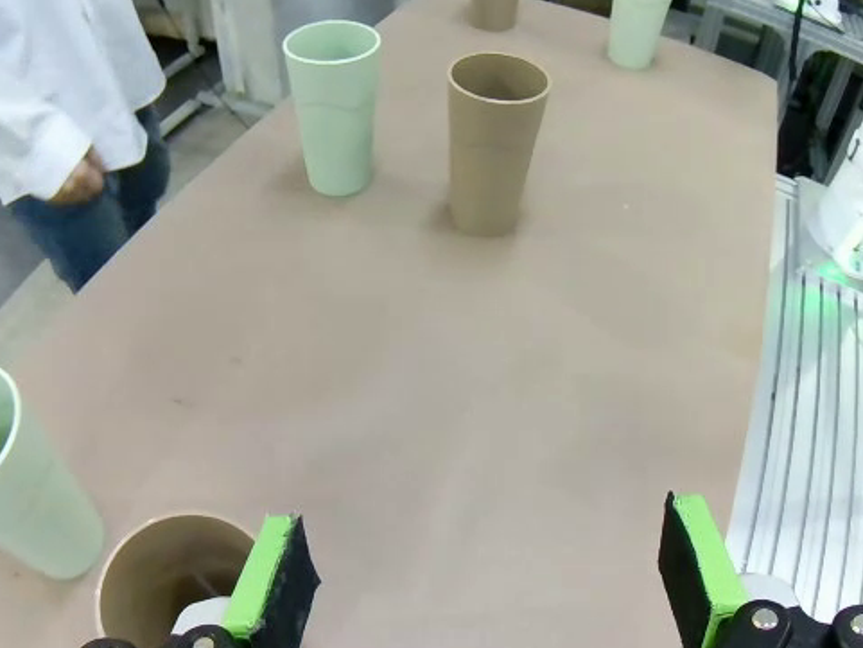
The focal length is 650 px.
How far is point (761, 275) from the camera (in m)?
0.621
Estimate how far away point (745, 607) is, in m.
0.090
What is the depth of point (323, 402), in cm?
50.3
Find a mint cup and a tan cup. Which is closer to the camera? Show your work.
Mint cup: pixel (336, 158), depth ~ 61.4 cm
Tan cup: pixel (496, 155), depth ~ 53.9 cm
Compare the depths: 53.9 < 61.4
Closer to the camera: tan cup
